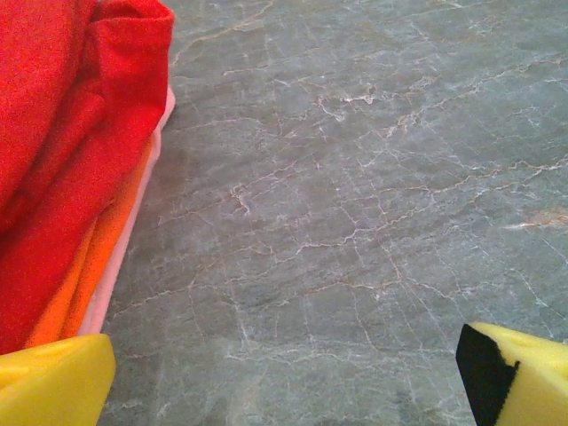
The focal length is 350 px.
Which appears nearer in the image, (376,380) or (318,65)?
(376,380)

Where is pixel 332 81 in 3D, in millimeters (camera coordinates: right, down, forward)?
(37, -93, 243)

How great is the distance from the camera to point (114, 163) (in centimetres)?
15.3

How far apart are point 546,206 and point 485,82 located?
98 mm

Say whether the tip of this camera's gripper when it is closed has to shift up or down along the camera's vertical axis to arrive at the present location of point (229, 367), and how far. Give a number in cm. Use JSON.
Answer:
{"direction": "down", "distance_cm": 2.9}

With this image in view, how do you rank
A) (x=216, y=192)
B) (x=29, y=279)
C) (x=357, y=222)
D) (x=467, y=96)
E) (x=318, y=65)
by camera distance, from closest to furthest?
(x=29, y=279)
(x=357, y=222)
(x=216, y=192)
(x=467, y=96)
(x=318, y=65)

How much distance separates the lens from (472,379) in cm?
8.8

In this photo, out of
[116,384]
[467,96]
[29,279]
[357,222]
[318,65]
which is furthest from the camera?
[318,65]

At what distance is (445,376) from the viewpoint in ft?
0.43

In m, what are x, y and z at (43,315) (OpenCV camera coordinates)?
(-0.083, 0.036, 0.122)

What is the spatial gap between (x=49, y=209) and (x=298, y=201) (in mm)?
113

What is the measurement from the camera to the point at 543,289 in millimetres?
146

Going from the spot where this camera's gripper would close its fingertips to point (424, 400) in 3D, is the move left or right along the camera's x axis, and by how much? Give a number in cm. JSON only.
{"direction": "right", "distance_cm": 5.3}

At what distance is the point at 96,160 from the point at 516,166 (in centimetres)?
20.8

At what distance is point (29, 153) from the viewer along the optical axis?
0.13 m

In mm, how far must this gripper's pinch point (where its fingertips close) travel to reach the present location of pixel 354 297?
69

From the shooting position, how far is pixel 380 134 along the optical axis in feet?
0.68

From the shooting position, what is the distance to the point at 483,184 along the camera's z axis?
0.589 feet

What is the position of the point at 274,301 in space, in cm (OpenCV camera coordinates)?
(-0.2, 3.9, 15.7)

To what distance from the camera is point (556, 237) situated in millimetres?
159

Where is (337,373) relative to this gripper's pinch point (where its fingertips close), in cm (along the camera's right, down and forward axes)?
(2.2, 2.8, 4.4)

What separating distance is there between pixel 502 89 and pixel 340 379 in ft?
0.67

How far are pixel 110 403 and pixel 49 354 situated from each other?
0.08 meters

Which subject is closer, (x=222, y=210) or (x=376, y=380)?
(x=376, y=380)

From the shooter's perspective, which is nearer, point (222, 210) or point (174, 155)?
point (222, 210)

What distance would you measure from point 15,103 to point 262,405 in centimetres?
14.7

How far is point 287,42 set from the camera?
27.9cm
